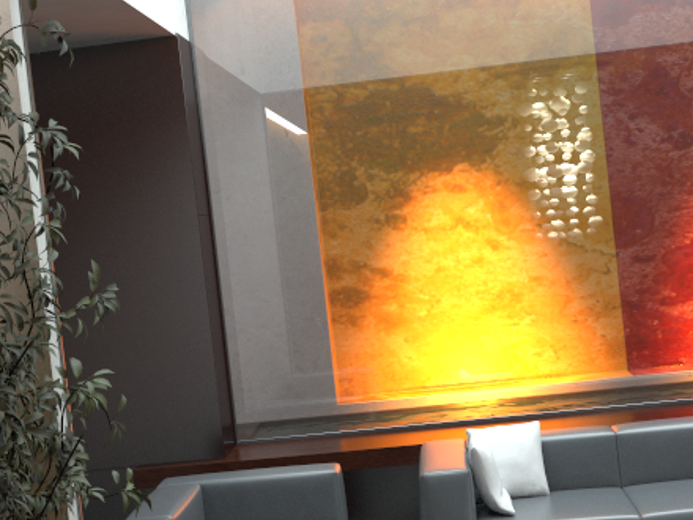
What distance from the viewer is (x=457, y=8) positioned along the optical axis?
8.17 metres

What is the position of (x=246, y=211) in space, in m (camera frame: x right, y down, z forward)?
(-0.60, -0.29, 8.29)

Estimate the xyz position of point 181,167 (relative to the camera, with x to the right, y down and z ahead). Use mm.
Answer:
(-925, -517, 7815)

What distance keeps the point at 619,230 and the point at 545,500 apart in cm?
194

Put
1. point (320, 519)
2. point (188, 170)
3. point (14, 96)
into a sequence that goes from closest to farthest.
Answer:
point (14, 96)
point (320, 519)
point (188, 170)

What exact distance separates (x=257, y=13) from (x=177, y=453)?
2610 millimetres

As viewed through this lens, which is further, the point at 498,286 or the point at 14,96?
the point at 498,286

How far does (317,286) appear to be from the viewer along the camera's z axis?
828cm

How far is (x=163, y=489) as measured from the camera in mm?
6742

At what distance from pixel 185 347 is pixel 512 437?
1.96m

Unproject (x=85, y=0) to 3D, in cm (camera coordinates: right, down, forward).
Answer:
(-120, -119, 639)

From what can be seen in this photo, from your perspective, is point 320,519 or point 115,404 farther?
point 115,404

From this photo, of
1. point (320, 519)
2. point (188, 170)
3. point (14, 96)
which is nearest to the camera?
point (14, 96)

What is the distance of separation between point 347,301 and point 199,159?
121cm

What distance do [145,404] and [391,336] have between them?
4.92 feet

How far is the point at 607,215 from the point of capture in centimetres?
816

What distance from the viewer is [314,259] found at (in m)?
8.27

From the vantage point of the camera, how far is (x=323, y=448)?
25.9 feet

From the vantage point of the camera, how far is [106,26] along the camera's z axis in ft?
23.6

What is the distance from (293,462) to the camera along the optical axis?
774 centimetres

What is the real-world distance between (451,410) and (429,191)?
51.0 inches

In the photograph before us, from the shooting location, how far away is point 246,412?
8327 millimetres
